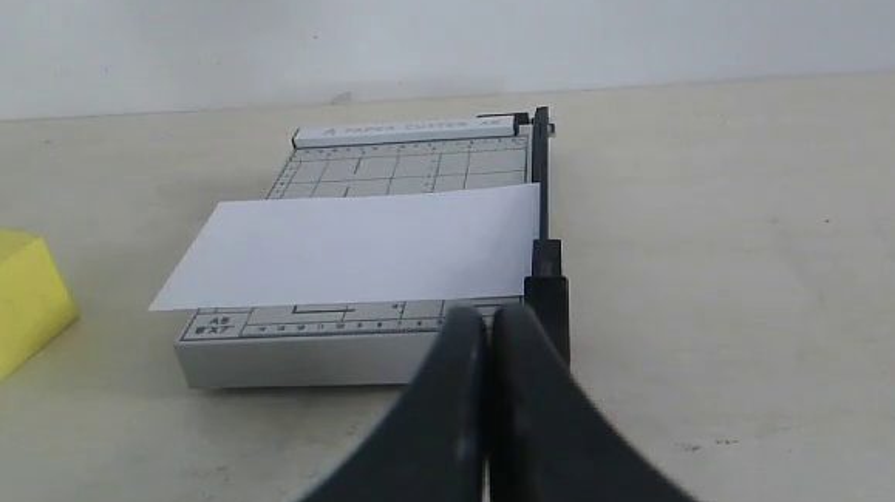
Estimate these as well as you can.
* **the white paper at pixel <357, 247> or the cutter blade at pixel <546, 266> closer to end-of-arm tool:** The cutter blade.
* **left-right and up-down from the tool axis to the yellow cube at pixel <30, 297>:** 0.260 meters to the left, then 0.157 meters down.
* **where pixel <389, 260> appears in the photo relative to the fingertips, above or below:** Above.
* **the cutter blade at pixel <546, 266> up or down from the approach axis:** Down.
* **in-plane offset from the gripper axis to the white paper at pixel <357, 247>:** 0.074 meters to the left, then 0.131 meters down.
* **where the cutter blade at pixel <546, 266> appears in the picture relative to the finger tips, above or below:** Above.
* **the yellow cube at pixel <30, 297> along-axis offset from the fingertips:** 0.285 meters.
